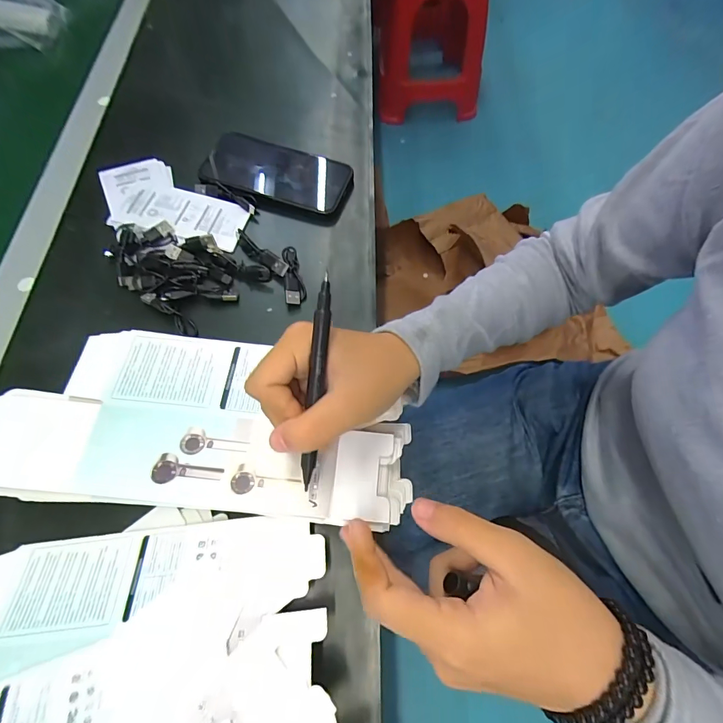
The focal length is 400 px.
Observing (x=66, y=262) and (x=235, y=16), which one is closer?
(x=66, y=262)

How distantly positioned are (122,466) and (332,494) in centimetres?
13.5

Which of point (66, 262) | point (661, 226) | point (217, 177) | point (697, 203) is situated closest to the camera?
point (697, 203)

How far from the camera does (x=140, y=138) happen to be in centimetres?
46.0

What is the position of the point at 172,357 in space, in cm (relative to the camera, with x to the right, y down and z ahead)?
(-13.8, -0.3, 29.2)

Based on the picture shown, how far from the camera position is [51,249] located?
1.231 feet

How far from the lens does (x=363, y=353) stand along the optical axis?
237mm

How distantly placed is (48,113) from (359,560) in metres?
0.85

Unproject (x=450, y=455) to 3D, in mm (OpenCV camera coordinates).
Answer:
(87, 92, 389)

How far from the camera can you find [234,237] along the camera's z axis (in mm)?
386

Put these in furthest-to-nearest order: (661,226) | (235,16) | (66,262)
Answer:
(235,16), (66,262), (661,226)

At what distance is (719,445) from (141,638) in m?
0.33

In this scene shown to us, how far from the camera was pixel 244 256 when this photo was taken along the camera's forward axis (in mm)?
384

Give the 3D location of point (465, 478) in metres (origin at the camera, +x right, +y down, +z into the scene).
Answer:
(0.100, 0.112, 0.385)

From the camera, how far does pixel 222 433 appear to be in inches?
10.54

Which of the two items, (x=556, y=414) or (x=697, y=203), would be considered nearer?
(x=697, y=203)

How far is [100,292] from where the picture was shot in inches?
14.04

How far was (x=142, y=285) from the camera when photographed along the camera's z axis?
35.7cm

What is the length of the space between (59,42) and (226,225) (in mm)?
453

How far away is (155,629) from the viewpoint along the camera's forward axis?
229mm

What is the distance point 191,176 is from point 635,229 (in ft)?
1.32

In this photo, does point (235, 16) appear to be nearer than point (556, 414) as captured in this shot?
No

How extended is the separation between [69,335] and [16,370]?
0.05 m
